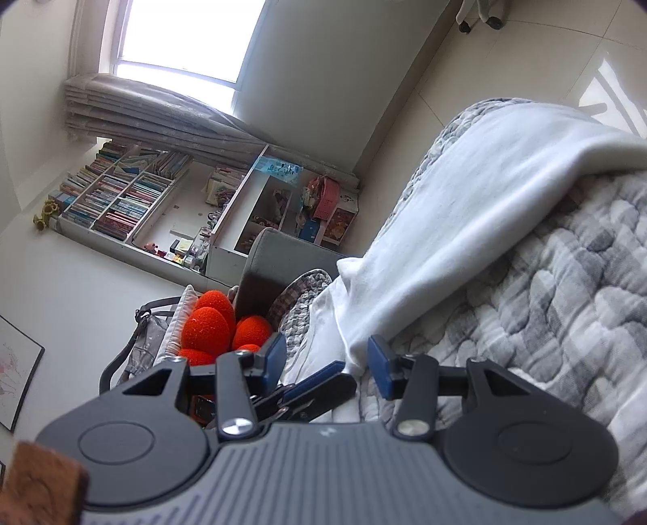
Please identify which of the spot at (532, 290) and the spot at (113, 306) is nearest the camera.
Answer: spot at (532, 290)
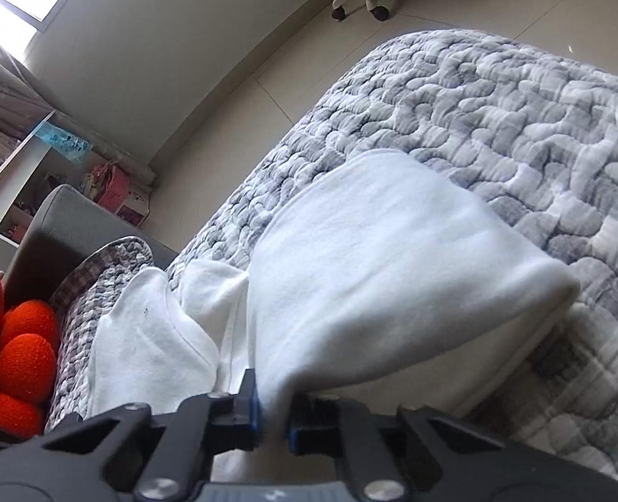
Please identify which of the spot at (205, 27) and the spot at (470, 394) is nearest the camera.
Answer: spot at (470, 394)
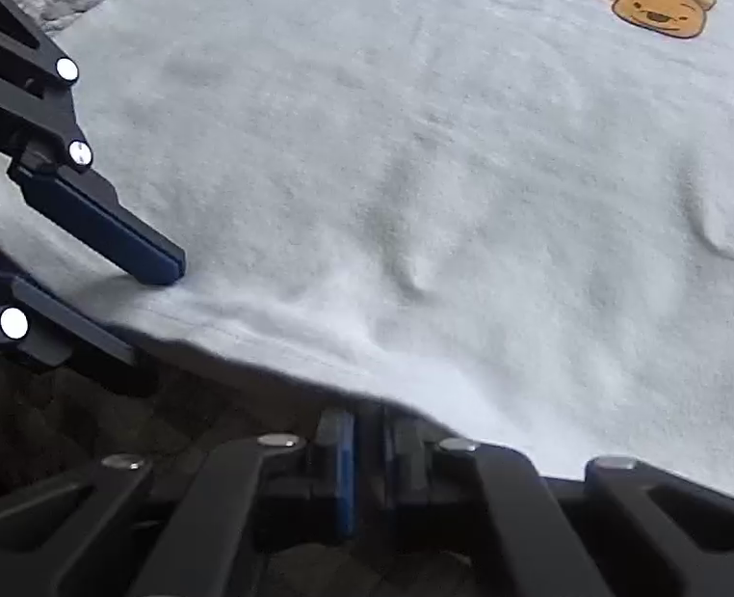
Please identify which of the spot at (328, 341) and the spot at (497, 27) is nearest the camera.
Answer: spot at (328, 341)
